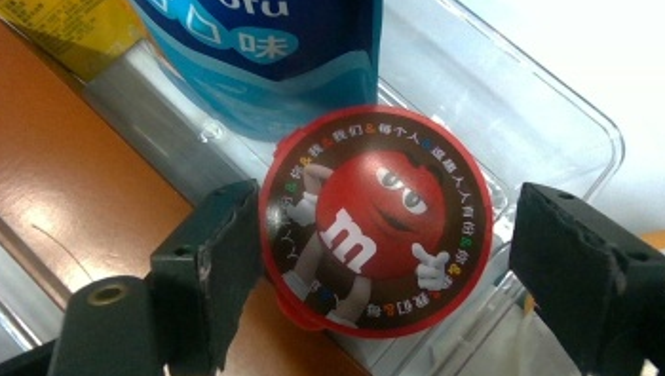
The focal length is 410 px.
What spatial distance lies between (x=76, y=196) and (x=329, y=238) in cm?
8.9

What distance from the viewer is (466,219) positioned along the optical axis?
0.283 feet

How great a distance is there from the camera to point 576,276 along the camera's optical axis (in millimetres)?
74

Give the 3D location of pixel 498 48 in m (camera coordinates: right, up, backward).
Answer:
(0.087, 0.073, -0.212)

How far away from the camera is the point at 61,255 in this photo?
0.12 m

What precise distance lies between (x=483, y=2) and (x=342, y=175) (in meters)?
0.18

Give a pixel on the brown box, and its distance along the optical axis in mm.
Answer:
[57,192], 129 mm

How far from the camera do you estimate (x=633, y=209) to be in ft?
0.63

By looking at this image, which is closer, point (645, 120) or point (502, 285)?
point (502, 285)

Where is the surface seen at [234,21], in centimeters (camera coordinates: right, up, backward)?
(-2.2, 3.7, -9.3)

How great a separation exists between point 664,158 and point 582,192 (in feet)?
0.16

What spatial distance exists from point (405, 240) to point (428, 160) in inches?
0.70

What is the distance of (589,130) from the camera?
0.665 ft

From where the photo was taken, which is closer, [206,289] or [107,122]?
[206,289]

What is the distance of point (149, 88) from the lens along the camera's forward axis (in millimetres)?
202

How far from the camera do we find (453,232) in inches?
3.39

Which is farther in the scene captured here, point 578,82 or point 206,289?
point 578,82

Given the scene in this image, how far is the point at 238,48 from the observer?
101 mm
